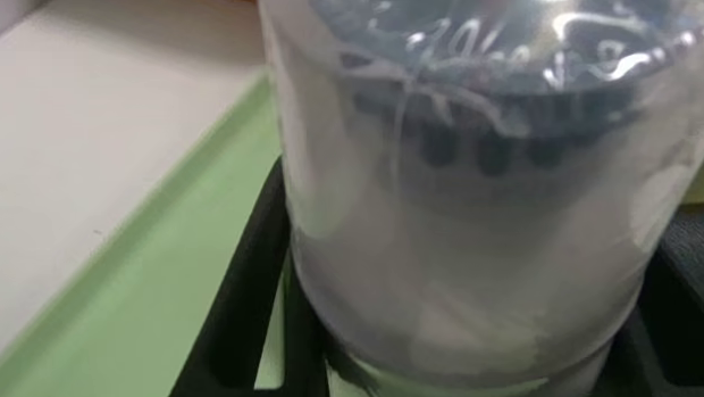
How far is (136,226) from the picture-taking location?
0.300 metres

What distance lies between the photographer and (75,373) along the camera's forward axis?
0.262 metres

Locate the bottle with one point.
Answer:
(504,115)

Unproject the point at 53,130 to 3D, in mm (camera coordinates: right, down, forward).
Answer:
(-143, -33, 356)

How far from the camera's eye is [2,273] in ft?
0.977

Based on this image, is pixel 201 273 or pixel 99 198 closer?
pixel 201 273

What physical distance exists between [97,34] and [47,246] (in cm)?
15.1

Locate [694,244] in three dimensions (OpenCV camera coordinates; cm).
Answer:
(11.2, 1.5, 23.5)

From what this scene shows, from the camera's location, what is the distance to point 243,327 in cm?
11.9

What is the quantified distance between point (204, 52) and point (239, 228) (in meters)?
0.128

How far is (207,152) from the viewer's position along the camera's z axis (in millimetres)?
328

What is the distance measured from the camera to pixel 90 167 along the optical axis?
33.7cm

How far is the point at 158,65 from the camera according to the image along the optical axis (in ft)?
1.268

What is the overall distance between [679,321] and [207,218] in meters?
0.221

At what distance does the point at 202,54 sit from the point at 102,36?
6.2cm

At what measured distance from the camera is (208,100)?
1.192 feet
